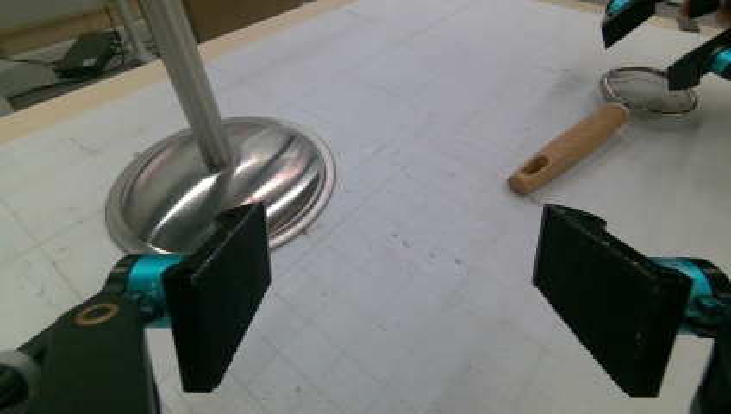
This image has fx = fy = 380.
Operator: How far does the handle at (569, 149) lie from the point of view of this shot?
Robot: Approximately 25.2 cm
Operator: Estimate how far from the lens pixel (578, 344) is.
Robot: Approximately 17.6 cm
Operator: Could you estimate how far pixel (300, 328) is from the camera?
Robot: Approximately 18.2 cm
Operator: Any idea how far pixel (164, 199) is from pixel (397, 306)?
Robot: Approximately 15.7 cm
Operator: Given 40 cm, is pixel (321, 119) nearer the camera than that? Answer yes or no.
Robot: Yes
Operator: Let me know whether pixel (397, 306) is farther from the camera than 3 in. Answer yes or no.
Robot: Yes
